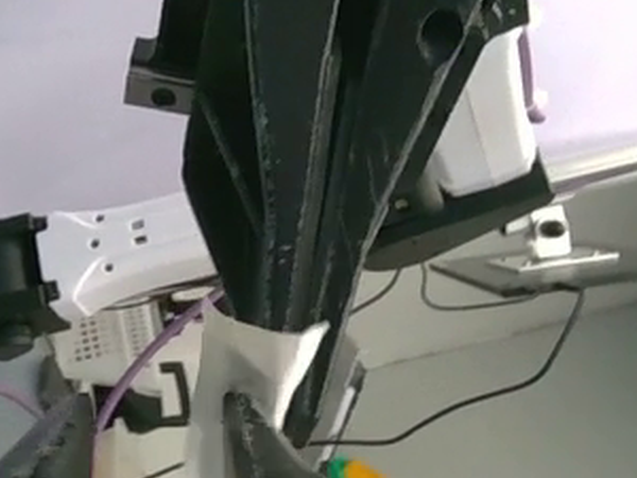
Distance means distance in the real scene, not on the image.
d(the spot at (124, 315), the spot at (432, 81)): 113.9 cm.
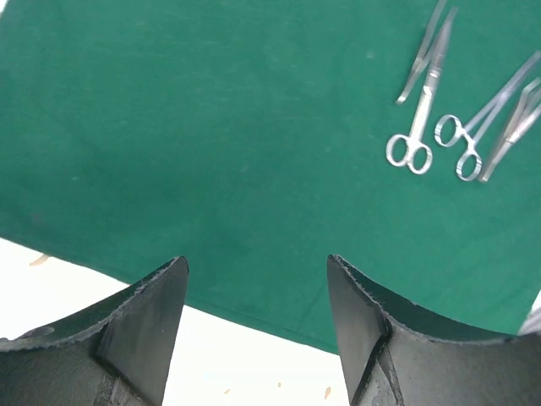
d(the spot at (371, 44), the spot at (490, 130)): 16.6 cm.
